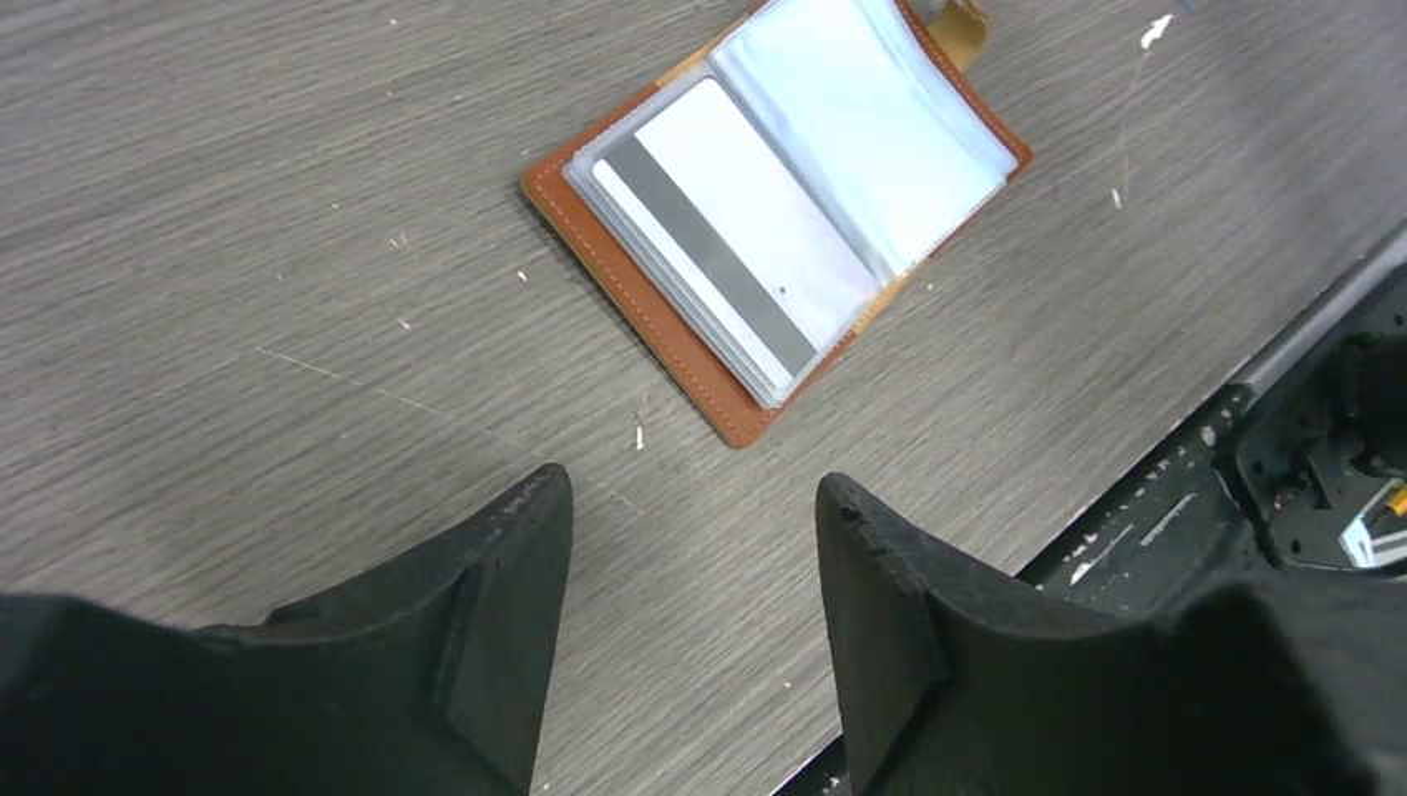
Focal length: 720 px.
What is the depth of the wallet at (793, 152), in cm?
22.8
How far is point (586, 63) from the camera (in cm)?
21.8
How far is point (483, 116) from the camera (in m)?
0.20
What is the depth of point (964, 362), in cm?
26.1
